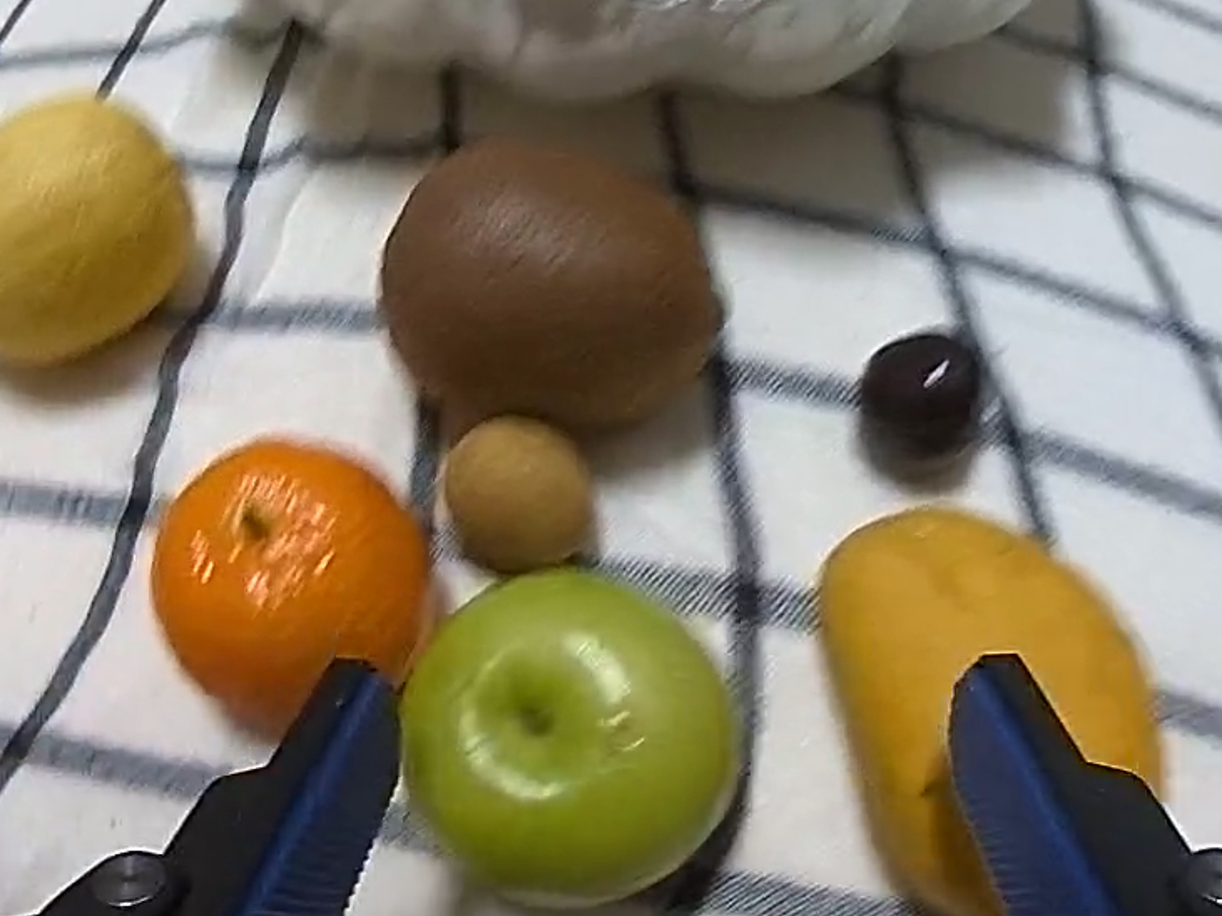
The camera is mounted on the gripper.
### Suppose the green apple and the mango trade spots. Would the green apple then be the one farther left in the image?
No

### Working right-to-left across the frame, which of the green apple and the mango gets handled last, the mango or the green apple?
The green apple

